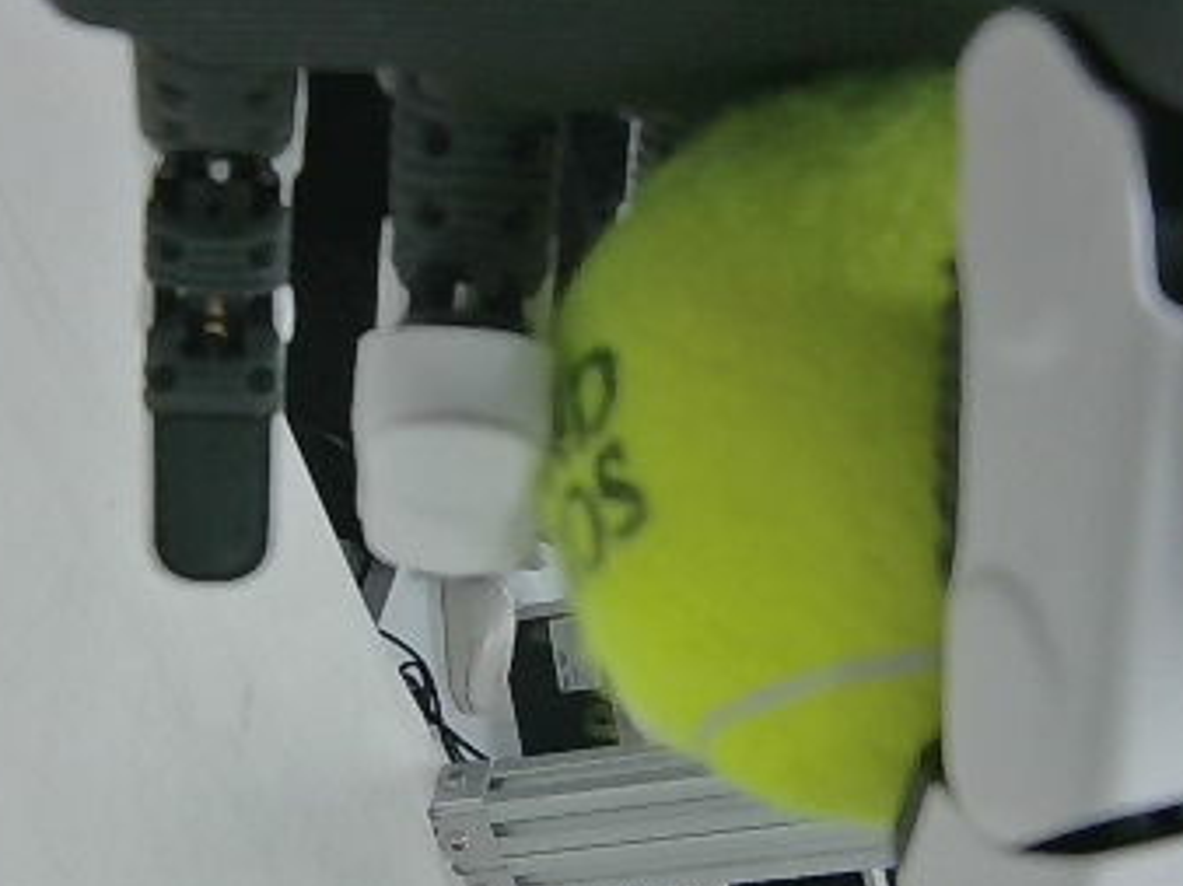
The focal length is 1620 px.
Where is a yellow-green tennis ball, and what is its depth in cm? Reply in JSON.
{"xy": [754, 337], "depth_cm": 10.6}
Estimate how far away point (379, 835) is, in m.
0.643
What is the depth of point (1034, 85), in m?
0.079
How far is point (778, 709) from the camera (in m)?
0.113
